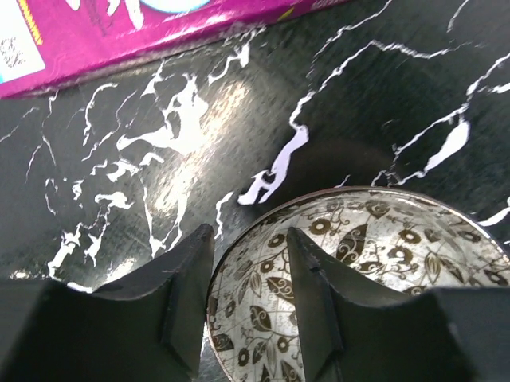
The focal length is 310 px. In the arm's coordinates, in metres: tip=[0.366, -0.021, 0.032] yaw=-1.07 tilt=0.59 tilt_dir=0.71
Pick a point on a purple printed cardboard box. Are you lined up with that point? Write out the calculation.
Purple printed cardboard box: at (57, 43)
Where the gripper would land: (252, 234)
Gap right in the image ≈ -0.086 m
Gap up in the image ≈ 0.085 m
Image right, in the arm's axes = (cos(yaw), sin(yaw)) = (cos(-1.07), sin(-1.07)) = (0.480, -0.877)
Image up, in the arm's axes = (-sin(yaw), cos(yaw)) = (0.877, 0.480)
Move = gap right · image right + gap up · image up = -0.086 · (0.480, -0.877) + 0.085 · (0.877, 0.480) = (0.033, 0.116) m
New position = tip + move = (0.366, -0.021) + (0.033, 0.116) = (0.399, 0.095) m
Distance to move = √(0.033² + 0.116²) = 0.121 m
Lined up (within 0.02 m)? 0.121 ≥ 0.02, so no
